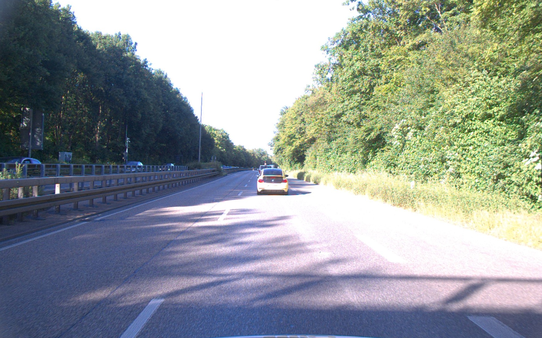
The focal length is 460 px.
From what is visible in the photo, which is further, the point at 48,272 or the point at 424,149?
the point at 424,149

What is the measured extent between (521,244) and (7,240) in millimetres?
10712

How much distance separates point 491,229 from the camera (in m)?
11.6

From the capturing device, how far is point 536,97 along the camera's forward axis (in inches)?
568

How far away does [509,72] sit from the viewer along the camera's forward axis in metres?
18.6

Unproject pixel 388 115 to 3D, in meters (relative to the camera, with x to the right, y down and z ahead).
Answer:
(7.14, -3.06, 28.91)

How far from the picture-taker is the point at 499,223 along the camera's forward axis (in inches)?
451

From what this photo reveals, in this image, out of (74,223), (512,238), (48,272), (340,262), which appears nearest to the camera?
(48,272)

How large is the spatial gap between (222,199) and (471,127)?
37.7ft

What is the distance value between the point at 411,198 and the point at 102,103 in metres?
60.3

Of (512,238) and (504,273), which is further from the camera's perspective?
(512,238)

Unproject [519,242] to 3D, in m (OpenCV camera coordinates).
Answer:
(5.32, 1.60, 9.94)

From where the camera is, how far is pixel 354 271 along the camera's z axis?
6.88 meters

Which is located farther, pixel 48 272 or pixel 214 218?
pixel 214 218

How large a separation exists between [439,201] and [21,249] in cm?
1250

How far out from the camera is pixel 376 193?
894 inches

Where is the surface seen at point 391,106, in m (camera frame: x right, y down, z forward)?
(7.36, -3.65, 28.94)

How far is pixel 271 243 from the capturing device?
939 cm

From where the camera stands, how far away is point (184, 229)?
444 inches

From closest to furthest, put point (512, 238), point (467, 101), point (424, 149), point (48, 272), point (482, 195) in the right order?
point (48, 272) → point (512, 238) → point (482, 195) → point (467, 101) → point (424, 149)

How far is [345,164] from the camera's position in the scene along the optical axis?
45.8m

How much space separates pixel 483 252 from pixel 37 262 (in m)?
7.88

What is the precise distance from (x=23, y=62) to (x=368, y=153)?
1041 inches
